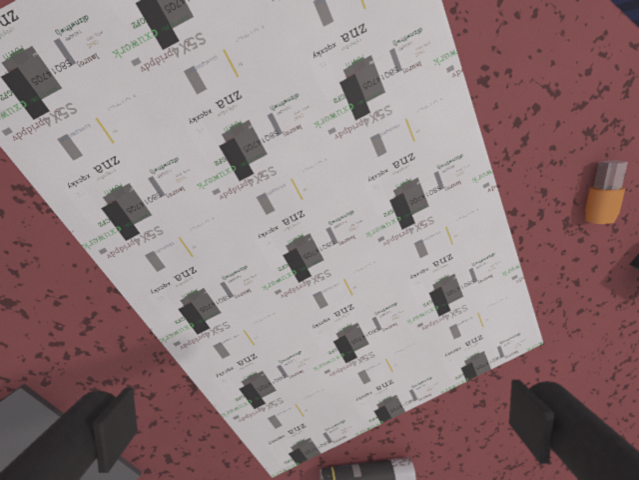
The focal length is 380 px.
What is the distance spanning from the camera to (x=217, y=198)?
0.19m

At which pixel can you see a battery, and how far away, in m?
(371, 470), 0.260 m

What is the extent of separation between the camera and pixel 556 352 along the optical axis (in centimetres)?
26.3

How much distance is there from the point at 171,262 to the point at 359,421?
16.5 cm

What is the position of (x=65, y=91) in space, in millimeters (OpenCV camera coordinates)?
(-112, -65, 166)

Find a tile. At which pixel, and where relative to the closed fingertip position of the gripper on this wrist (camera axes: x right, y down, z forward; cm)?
[31,421], offset (-16.7, 6.0, 11.5)

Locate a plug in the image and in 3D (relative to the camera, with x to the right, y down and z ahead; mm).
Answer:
(606, 192), at (161, -27, 210)

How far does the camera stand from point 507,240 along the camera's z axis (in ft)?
0.74

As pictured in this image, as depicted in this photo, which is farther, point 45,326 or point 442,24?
point 45,326

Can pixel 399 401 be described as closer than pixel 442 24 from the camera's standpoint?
No

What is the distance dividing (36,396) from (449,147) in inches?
10.58

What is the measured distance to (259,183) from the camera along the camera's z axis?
19.2cm

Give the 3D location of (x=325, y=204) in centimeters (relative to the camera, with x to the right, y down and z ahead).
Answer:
(0.3, -1.9, 20.1)

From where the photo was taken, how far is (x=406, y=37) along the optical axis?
179 millimetres

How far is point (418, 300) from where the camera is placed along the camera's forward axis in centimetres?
23.1

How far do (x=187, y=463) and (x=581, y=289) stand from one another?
28.4 centimetres

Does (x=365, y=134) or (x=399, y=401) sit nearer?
(x=365, y=134)

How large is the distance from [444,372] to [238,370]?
0.14m

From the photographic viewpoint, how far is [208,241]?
0.20 metres

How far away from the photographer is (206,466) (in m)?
0.25
